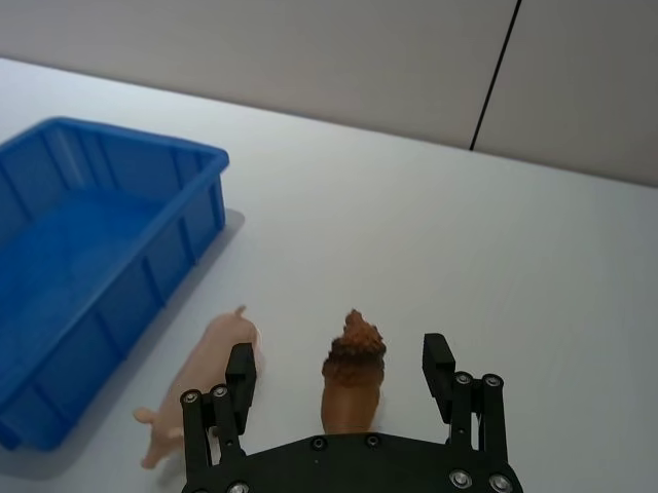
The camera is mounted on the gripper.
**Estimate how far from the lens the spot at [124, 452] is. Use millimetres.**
229

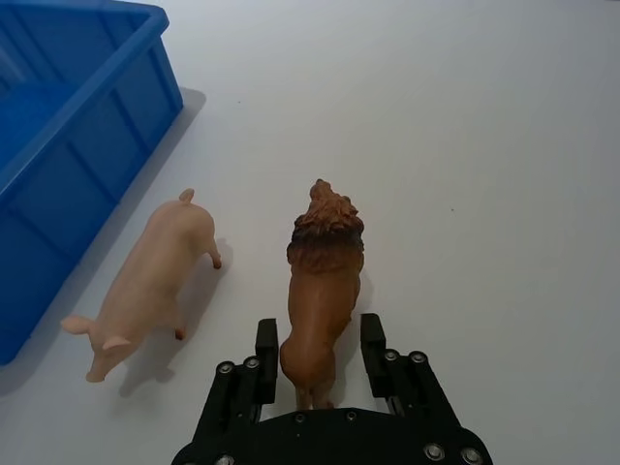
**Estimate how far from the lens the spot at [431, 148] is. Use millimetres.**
270

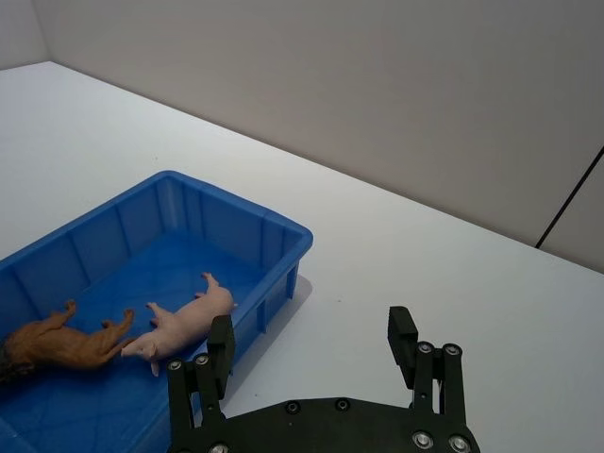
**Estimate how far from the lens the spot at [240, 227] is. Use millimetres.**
366

